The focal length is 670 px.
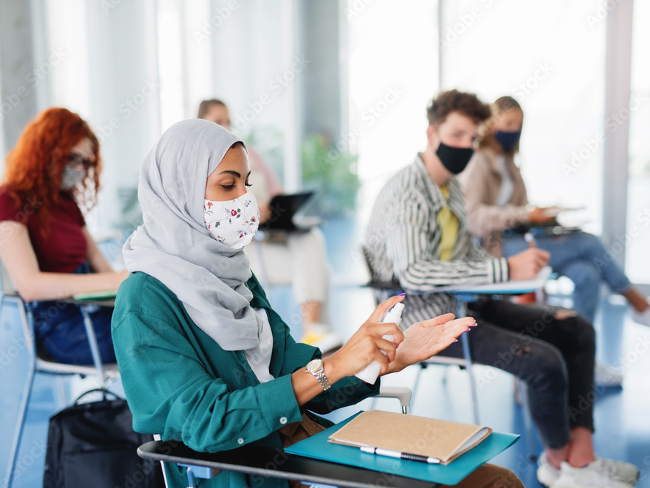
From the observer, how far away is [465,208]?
2.69 metres

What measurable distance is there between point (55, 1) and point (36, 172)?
12.0 ft

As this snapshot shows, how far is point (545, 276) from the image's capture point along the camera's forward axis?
244 cm

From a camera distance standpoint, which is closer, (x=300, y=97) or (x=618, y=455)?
(x=618, y=455)

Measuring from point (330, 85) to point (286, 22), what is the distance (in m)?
0.64

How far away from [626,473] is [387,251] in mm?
1134

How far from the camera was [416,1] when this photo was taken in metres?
5.21

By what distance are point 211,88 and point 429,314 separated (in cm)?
394

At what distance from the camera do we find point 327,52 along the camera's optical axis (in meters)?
5.54

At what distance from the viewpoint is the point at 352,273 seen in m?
5.73

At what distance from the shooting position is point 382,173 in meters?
5.53

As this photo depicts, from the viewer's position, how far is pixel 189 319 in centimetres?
136

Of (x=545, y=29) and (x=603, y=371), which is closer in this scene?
(x=603, y=371)

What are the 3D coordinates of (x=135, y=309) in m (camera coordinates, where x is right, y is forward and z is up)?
(-0.36, 1.28, -0.13)

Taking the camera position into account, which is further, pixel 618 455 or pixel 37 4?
pixel 37 4

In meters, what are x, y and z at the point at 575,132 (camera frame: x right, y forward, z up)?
(1.85, 5.02, 0.83)

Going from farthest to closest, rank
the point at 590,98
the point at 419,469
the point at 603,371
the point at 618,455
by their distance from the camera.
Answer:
the point at 590,98
the point at 603,371
the point at 618,455
the point at 419,469

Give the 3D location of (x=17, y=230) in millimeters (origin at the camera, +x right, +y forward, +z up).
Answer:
(-1091, 2365, 47)

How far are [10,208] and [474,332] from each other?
1.71 metres

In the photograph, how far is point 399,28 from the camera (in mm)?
5280

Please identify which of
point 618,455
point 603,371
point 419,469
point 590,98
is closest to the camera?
point 419,469

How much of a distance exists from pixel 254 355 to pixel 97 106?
4770 millimetres

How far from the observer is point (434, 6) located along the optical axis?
17.0 ft
